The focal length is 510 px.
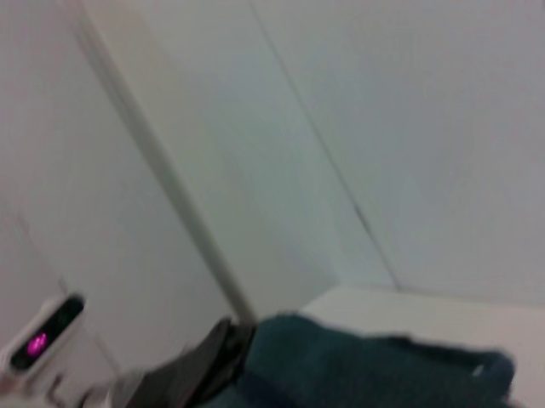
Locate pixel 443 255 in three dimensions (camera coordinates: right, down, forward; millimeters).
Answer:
(214, 64, 672)

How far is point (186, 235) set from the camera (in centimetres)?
142.8

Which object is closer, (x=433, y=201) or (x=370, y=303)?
(x=433, y=201)

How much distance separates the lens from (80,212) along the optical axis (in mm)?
1355

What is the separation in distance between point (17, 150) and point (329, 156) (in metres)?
0.92

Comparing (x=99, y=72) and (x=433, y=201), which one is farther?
(x=99, y=72)

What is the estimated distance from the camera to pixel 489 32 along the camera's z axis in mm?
461

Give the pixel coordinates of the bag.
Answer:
(365, 374)

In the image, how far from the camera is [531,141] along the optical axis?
1.585 feet

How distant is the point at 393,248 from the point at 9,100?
3.466 ft

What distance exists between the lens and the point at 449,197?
60.7 cm

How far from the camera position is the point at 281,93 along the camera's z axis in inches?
30.35

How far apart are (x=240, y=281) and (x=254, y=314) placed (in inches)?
4.67

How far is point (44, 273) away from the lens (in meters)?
1.34

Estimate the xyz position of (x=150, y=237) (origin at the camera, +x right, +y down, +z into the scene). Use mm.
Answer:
(-347, 86, 1400)

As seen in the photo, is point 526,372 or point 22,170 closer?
point 526,372

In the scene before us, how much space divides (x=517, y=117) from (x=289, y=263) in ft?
2.20

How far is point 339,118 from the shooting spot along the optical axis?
692 mm
